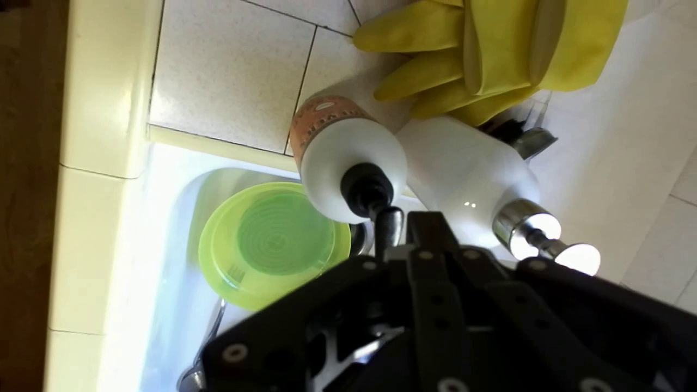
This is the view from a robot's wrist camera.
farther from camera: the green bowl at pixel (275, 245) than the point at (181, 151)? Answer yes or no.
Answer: yes
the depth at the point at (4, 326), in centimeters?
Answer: 129.8 cm
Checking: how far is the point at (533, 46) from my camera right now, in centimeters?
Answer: 32.3 cm
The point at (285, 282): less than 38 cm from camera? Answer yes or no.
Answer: no
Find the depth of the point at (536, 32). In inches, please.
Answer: 12.6 in
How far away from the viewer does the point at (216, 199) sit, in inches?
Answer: 19.9 in
